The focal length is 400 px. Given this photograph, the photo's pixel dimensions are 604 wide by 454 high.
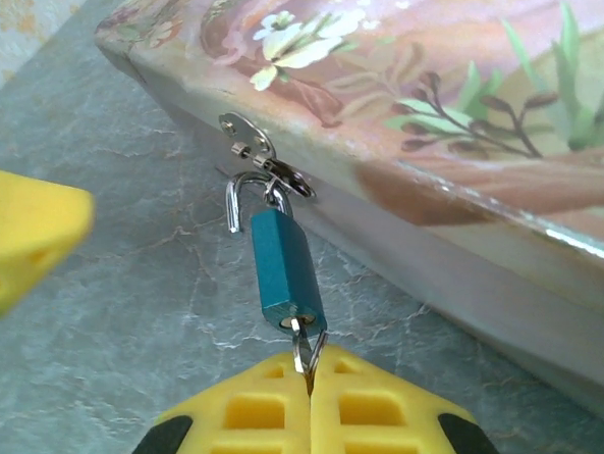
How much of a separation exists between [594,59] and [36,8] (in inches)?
27.91

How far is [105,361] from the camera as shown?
187 mm

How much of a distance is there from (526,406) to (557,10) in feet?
0.332

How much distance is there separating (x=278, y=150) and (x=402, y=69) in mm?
35

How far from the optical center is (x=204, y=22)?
0.131 m

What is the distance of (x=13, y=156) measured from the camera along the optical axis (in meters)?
0.365

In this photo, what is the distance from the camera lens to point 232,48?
11.4cm

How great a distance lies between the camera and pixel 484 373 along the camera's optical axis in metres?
0.120

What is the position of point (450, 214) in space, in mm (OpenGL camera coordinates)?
(24, 2, -64)

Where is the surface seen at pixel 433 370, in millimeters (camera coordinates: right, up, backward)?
(42, -46, -127)

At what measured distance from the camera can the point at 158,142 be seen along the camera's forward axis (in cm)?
27.2

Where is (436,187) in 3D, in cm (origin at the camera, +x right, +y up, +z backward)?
(2.1, 0.6, -6.2)

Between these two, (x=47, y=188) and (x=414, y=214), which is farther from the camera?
(x=47, y=188)

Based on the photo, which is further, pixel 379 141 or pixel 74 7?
pixel 74 7

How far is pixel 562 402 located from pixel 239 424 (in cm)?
9.2

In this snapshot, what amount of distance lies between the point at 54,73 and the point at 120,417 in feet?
1.383

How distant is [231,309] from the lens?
0.173 metres

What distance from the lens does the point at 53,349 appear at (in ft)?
0.678

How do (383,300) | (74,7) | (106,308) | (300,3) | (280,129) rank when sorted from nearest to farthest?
1. (280,129)
2. (300,3)
3. (383,300)
4. (106,308)
5. (74,7)

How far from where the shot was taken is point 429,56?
0.077 metres

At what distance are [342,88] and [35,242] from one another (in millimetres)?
84

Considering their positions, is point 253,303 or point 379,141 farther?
point 253,303

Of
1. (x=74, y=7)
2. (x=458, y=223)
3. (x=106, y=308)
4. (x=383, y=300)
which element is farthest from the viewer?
(x=74, y=7)
